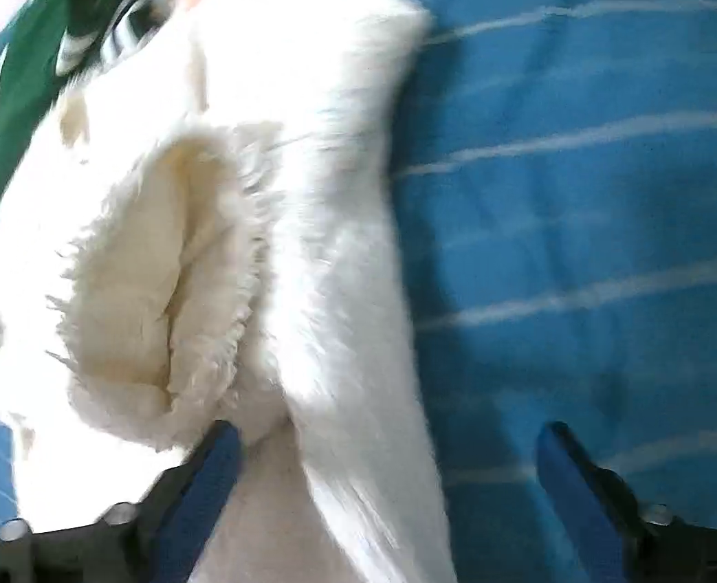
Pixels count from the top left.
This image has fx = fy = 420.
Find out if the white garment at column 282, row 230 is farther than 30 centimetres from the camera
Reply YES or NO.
NO.
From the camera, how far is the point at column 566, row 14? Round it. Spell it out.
Fifteen centimetres.
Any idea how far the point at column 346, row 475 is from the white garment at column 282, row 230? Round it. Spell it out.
Eight centimetres.
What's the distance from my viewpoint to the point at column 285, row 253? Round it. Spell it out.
Fourteen centimetres.
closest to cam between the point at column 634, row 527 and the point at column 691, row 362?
The point at column 634, row 527.
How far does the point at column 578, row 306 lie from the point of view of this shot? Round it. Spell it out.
Thirteen centimetres.
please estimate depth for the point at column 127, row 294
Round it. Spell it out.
Thirteen centimetres.
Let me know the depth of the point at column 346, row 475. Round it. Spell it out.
Eleven centimetres.
